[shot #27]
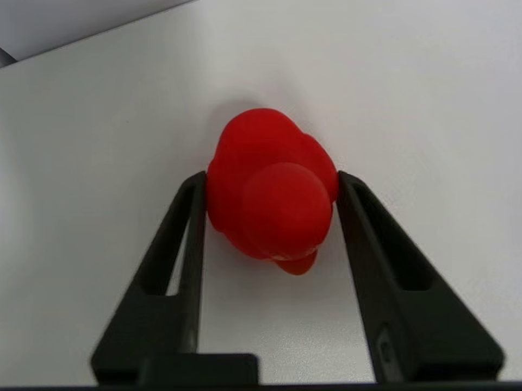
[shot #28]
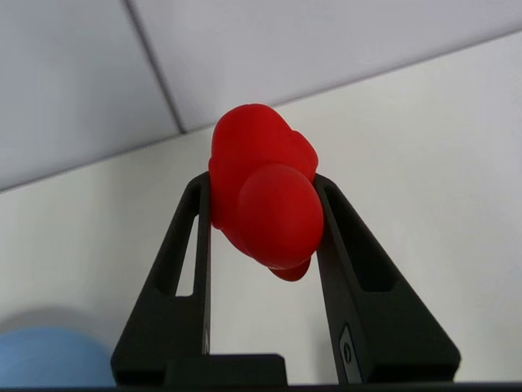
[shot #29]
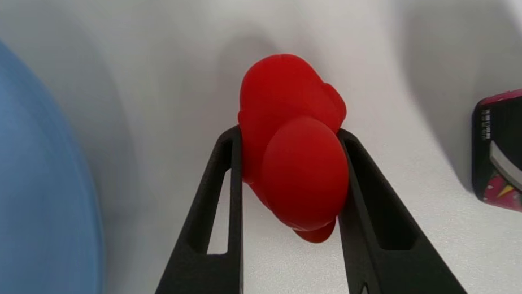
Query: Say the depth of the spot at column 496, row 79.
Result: 0.151 meters
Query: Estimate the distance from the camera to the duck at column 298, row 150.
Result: 0.090 meters
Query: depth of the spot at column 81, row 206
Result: 0.141 meters
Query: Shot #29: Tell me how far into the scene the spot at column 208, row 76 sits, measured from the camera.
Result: 0.152 meters
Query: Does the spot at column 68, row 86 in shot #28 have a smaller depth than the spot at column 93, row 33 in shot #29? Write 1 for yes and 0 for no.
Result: 0
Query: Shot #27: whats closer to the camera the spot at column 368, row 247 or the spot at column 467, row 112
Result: the spot at column 368, row 247
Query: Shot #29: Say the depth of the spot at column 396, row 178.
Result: 0.150 meters
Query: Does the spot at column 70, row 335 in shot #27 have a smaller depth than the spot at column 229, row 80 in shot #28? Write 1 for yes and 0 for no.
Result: 1
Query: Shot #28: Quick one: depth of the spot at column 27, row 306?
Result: 0.301 meters
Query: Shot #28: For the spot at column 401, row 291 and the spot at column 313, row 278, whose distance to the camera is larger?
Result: the spot at column 313, row 278
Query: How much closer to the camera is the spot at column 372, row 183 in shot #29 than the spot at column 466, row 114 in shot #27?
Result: 0.055 meters
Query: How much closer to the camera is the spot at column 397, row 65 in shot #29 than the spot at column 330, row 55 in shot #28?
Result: 0.176 meters
